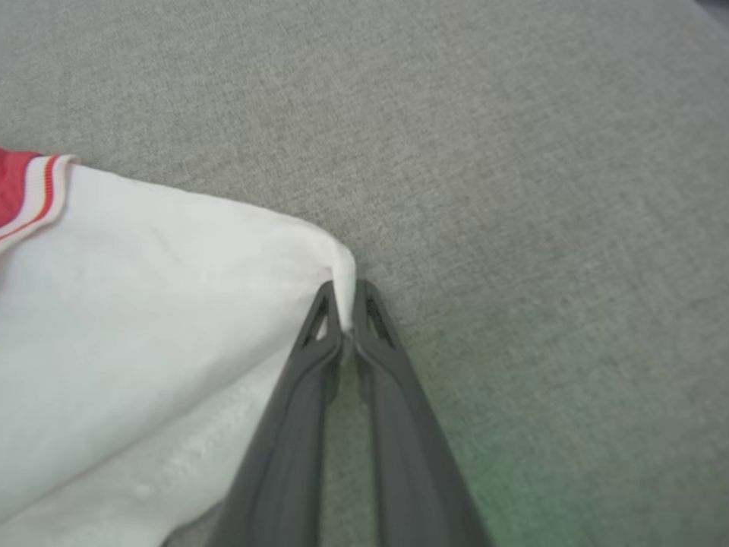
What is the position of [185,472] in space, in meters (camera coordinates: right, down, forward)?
(-0.046, 0.051, 0.092)

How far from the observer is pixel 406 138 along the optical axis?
0.124 meters

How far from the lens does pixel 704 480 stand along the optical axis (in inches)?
3.62

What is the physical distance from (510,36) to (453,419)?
0.447 ft

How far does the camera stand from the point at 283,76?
5.29 inches

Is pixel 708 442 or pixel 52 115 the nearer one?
pixel 708 442

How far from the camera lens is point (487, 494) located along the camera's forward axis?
92 mm

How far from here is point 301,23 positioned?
5.65 inches

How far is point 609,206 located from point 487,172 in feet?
0.122

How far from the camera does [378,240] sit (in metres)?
0.112

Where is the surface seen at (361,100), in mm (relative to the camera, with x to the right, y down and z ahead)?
(-1, -61, 130)

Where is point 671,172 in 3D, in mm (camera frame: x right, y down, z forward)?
(96, -31, 118)

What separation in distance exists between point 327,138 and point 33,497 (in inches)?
5.29

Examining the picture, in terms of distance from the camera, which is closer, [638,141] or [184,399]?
[184,399]

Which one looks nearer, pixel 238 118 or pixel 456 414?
pixel 456 414

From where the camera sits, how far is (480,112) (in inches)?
5.00

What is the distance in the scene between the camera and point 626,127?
0.124m

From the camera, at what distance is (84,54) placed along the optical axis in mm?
146

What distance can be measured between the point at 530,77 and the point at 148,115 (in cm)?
13.9

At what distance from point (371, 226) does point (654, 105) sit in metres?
0.105
